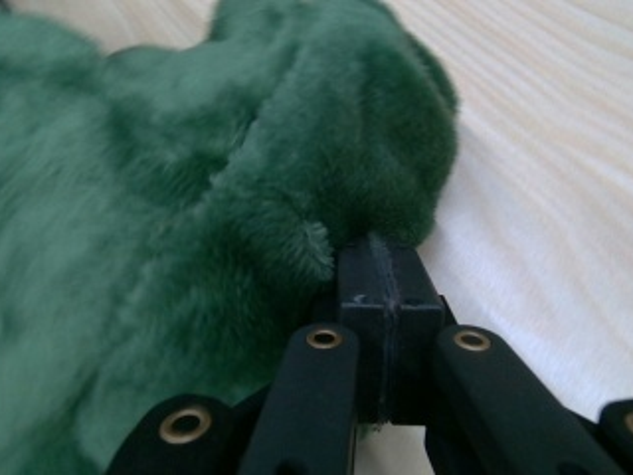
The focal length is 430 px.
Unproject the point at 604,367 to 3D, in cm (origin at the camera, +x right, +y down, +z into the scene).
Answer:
(8.1, 3.6, 11.7)

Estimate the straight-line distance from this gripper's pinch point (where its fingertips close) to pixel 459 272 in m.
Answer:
0.042

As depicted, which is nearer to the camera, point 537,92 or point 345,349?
point 345,349

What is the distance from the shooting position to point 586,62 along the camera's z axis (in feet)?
0.549

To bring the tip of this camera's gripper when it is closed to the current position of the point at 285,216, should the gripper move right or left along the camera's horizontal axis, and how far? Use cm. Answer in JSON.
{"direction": "left", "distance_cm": 1.9}

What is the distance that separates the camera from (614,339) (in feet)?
0.392

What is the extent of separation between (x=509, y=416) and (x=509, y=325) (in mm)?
82

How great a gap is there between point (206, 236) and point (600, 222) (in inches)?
4.88

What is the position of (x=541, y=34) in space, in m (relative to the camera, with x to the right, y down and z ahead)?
(0.095, -0.086, 0.178)

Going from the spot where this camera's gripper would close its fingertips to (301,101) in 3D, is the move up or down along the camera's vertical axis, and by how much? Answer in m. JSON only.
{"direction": "up", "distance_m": 0.035}

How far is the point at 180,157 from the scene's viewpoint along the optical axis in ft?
0.337

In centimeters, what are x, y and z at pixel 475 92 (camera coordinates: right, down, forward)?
(6.4, -5.8, 17.0)

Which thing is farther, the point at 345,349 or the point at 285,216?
the point at 285,216

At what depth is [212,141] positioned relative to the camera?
101 millimetres

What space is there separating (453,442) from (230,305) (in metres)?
0.049

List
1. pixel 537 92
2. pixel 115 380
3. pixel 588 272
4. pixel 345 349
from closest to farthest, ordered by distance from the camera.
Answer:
pixel 345 349, pixel 115 380, pixel 588 272, pixel 537 92

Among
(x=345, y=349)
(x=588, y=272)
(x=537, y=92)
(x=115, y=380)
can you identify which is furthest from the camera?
(x=537, y=92)

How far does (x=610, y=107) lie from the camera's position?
0.155m

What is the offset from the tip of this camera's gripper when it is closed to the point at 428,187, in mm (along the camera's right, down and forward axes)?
(18, -20, 3)

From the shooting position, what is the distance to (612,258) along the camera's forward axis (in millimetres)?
130

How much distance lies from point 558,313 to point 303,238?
0.086 meters

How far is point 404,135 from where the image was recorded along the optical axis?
0.337 feet

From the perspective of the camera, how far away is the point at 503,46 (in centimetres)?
17.9

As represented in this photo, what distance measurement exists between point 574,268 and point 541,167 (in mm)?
39

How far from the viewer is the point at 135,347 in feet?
0.288

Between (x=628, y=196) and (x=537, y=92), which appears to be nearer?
(x=628, y=196)

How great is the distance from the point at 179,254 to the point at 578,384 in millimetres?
111
